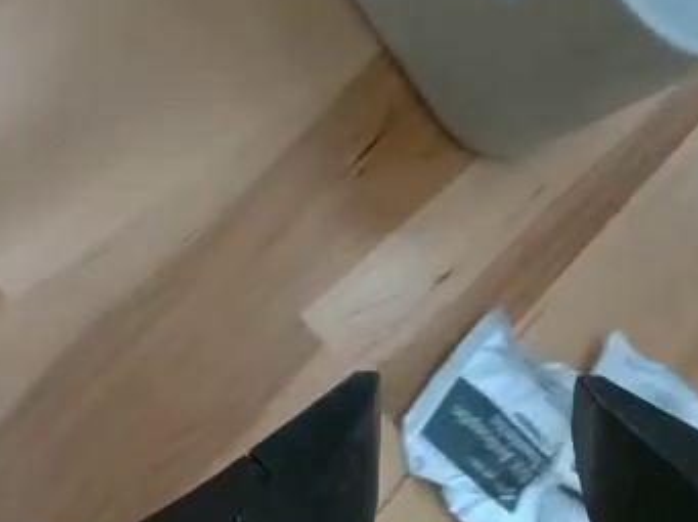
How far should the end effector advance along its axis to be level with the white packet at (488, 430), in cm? About 6.1 centimetres along the axis.
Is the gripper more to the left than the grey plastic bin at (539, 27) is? yes
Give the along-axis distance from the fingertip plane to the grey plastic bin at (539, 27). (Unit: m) Looks like 0.057 metres.
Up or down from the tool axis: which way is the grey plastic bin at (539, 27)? Shift up.
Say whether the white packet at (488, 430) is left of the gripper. no
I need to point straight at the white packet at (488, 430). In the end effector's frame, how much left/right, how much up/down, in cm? Go 1.0 centimetres right and 4.3 centimetres down.
